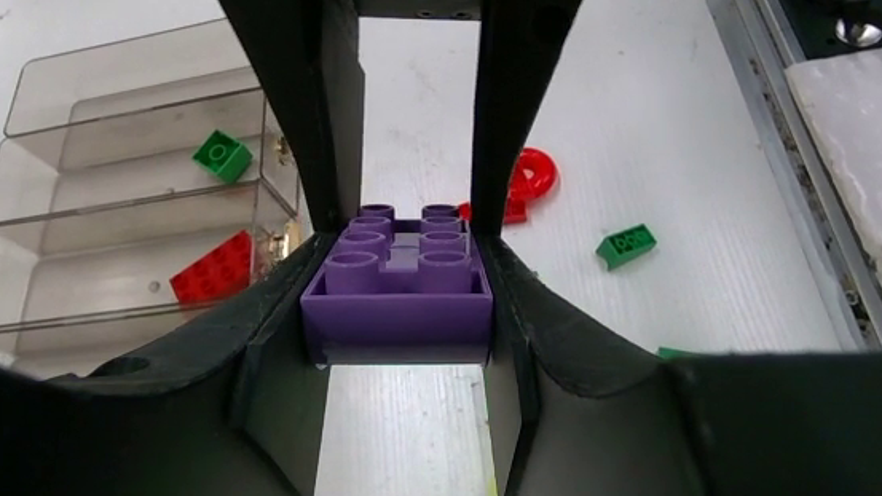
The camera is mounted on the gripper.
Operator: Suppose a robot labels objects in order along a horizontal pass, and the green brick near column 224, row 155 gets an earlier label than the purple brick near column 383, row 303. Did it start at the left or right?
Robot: Left.
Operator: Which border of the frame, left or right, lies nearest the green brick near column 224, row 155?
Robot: Left.
